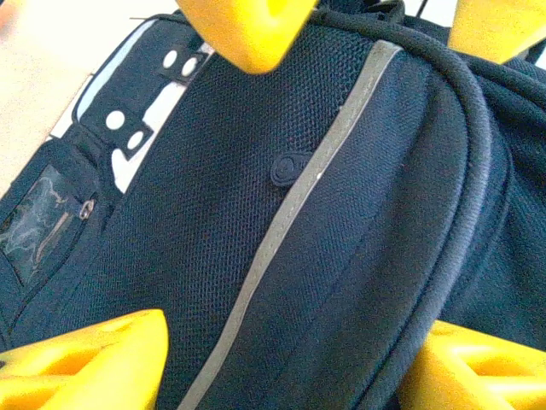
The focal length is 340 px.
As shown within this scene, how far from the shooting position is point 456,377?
0.07m

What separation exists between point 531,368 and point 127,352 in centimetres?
8.3

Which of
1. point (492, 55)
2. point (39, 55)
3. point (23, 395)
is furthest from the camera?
point (39, 55)

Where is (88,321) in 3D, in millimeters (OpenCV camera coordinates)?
(-92, 58, 169)

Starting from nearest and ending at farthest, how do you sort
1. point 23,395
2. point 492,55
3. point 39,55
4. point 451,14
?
point 23,395
point 492,55
point 451,14
point 39,55

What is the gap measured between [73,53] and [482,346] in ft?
1.72

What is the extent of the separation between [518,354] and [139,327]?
0.08 meters

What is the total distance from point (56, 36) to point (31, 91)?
76 mm

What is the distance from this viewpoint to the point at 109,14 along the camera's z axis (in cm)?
45.3

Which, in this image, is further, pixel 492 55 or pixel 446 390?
pixel 492 55

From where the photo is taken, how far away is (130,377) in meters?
0.07

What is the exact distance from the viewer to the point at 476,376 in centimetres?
6.2

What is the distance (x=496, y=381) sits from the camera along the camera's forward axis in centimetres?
6.1

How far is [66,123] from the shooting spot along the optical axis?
0.43 m

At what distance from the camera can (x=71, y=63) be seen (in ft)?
1.42

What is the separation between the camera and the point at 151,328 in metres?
0.09

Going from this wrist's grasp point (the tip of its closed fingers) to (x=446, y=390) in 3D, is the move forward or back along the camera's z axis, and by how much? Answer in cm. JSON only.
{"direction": "back", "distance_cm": 2.5}

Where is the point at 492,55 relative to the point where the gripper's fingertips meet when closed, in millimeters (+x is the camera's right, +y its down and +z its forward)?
(69, -82, 12)

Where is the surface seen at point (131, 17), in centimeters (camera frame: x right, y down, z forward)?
(-19.7, -26.7, 47.1)

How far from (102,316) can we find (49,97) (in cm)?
38.2

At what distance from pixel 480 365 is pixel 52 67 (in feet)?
1.70

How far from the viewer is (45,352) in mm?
68

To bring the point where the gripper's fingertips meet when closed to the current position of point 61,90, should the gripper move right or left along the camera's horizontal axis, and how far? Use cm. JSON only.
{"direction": "left", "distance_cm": 27.4}

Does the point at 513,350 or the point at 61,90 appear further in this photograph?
the point at 61,90

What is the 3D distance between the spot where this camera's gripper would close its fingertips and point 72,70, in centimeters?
48.2

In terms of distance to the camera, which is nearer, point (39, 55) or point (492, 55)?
point (492, 55)

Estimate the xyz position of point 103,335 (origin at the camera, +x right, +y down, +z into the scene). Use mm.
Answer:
(-37, 28, 74)
